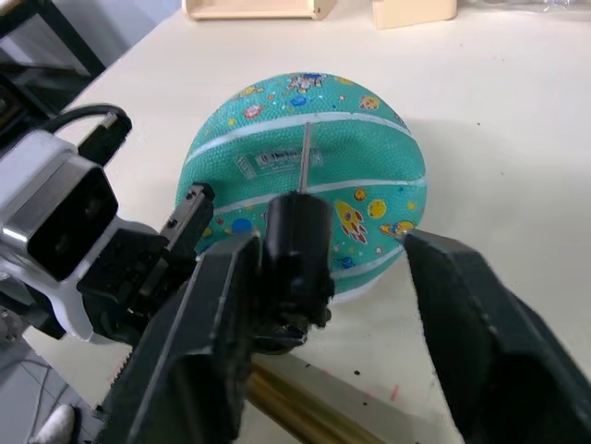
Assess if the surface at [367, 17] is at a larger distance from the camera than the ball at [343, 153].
yes
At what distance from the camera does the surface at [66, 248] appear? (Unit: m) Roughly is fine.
about 0.14 m
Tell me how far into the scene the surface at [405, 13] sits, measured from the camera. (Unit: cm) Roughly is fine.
about 46 cm
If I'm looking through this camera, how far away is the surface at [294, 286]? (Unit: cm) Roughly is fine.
about 9 cm
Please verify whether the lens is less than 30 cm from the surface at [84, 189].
yes
